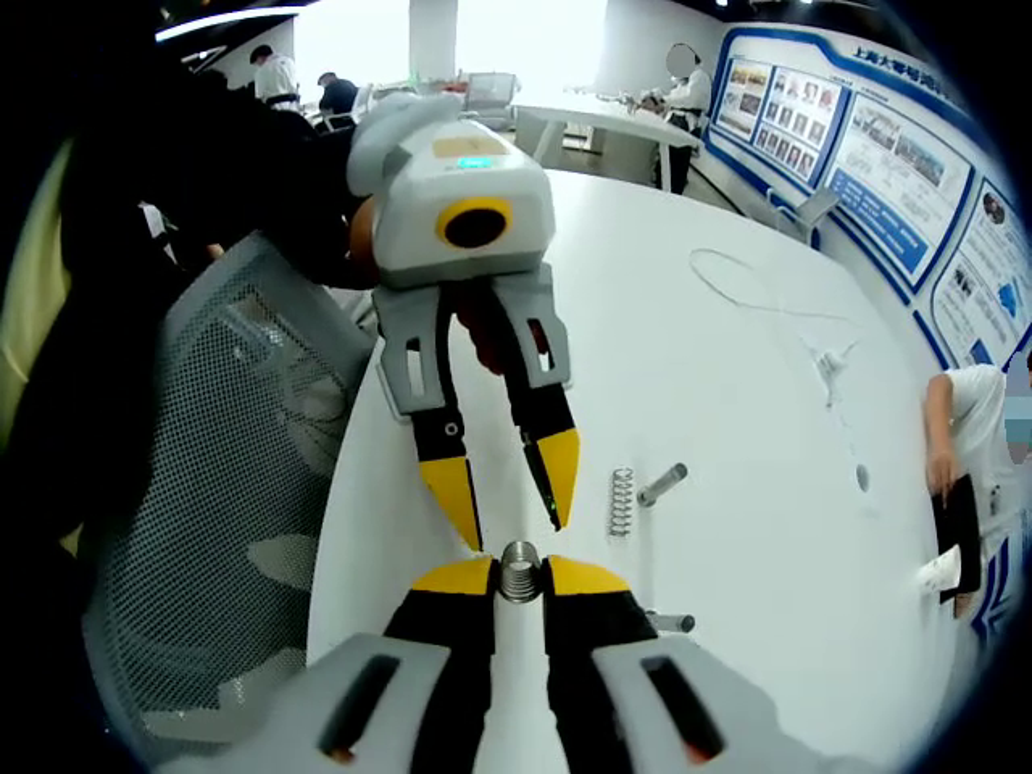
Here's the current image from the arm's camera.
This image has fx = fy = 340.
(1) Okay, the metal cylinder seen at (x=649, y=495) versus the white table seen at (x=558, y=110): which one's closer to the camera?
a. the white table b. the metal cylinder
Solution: b.
